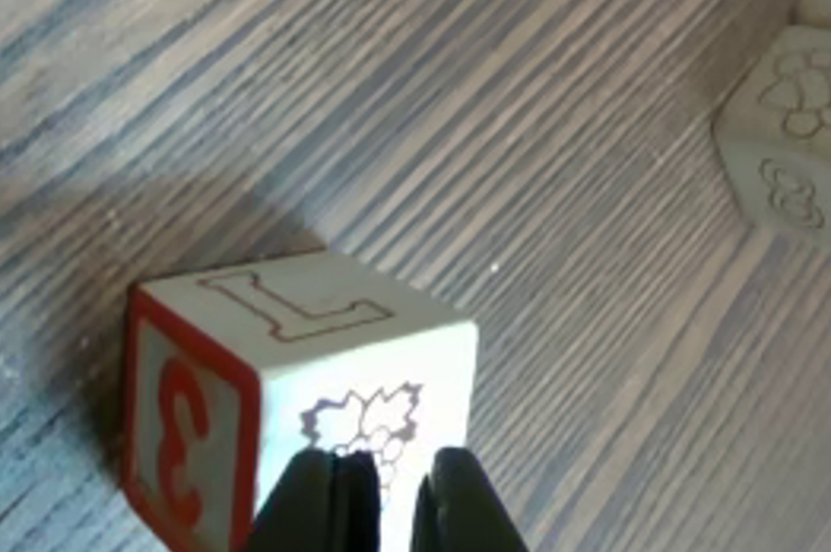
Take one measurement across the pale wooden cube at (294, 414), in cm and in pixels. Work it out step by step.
True size ≈ 4.1 cm
Edge pixels: (129, 437), (472, 390)
Apparent size = √((472 − 129)² + (437 − 390)²) = 346 px
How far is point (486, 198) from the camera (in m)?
0.161
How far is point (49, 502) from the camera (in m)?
0.125
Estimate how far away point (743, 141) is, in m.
0.192
